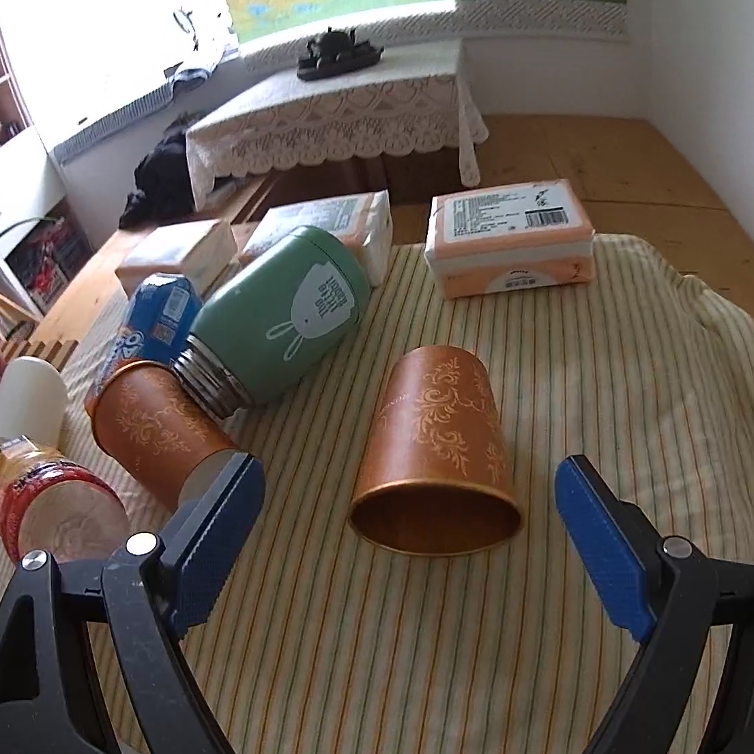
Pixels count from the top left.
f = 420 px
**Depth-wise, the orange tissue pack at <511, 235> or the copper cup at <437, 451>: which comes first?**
the copper cup

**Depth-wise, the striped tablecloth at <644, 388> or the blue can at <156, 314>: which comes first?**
the striped tablecloth

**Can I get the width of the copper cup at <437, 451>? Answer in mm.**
approx. 62 mm

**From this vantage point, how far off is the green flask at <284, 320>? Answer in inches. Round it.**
approx. 9 in

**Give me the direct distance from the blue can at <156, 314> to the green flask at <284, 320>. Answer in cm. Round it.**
approx. 11 cm

